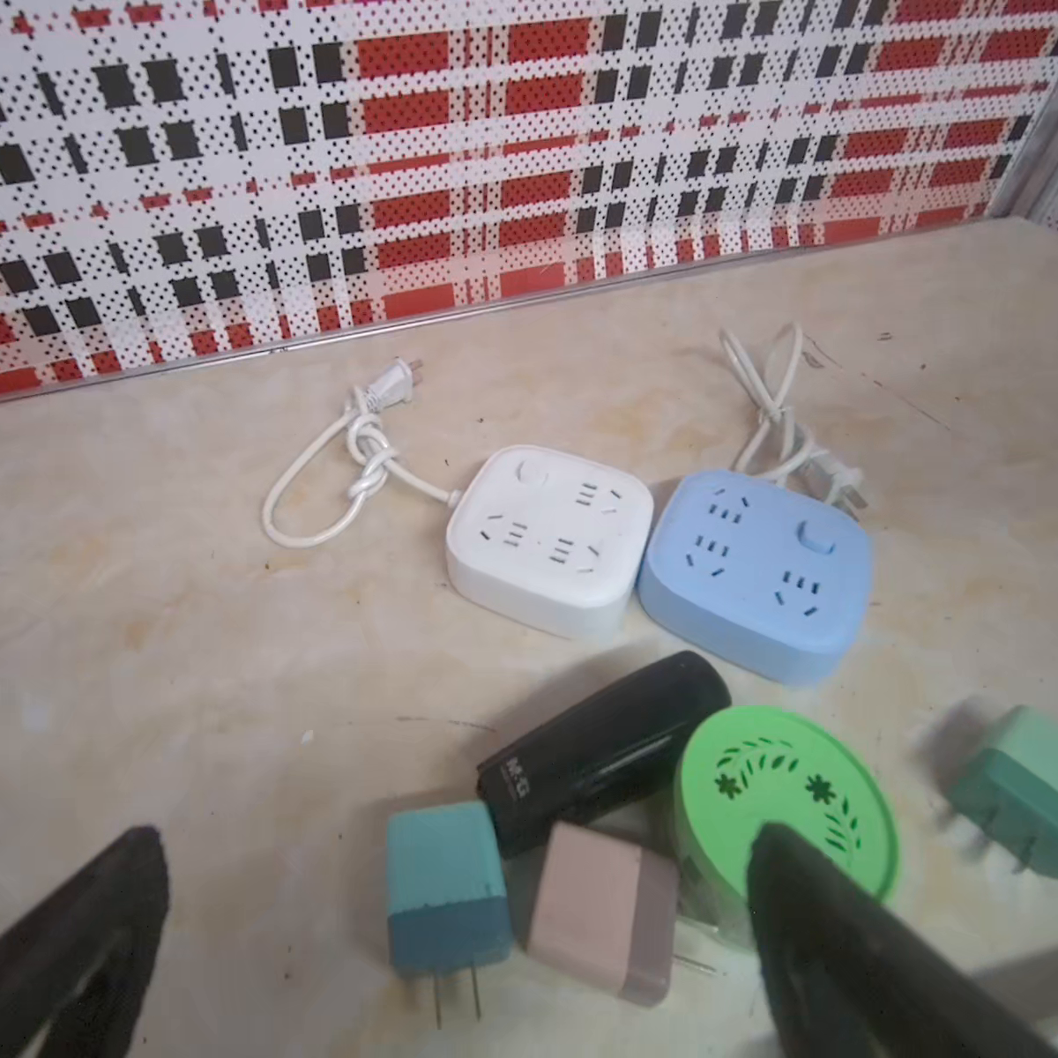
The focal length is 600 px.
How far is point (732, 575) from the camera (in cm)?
28.6
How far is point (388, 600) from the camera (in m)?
0.318
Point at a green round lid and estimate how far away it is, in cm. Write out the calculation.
Location: (763, 769)
Edges: (675, 800), (886, 804)
Size in pixels = sqrt((886 - 675)**2 + (804 - 800)**2) = 211 px
Real size ~ 7.0 cm
Depth = focal length * real size / size in pixels = 600 * 7.0 / 211 = 19.9 cm
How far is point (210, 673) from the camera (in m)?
0.292
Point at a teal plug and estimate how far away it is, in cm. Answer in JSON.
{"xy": [1046, 795], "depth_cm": 22.0}
